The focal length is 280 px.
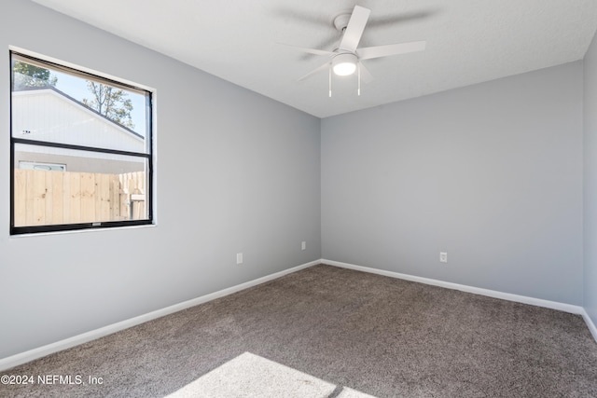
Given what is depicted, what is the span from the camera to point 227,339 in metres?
2.31

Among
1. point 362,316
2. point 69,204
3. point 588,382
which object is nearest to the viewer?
point 588,382

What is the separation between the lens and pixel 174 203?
9.36ft

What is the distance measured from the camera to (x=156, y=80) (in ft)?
8.89

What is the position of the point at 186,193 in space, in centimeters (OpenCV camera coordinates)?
(-118, -6, 295)

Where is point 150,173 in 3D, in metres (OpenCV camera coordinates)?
(-1.44, -0.24, 2.73)

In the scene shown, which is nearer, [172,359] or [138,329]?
[172,359]

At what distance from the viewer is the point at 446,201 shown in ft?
11.9

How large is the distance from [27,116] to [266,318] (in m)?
2.51

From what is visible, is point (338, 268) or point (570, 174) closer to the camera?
point (570, 174)

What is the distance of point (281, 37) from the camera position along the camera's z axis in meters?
2.45

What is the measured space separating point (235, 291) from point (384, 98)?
323 cm

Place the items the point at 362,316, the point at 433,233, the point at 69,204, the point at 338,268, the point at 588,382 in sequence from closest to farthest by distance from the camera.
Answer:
the point at 588,382, the point at 69,204, the point at 362,316, the point at 433,233, the point at 338,268

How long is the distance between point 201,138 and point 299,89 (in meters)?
1.40

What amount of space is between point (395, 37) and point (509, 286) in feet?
9.69

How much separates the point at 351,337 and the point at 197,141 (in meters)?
2.46

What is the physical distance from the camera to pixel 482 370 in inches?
75.0

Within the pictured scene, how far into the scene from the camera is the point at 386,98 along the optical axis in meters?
3.88

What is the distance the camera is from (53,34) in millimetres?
2107

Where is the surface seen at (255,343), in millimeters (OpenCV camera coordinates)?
(-349, 1162, 2258)

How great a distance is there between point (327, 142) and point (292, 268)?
2.18 metres

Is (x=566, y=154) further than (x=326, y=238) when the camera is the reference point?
No

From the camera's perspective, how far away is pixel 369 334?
7.91ft
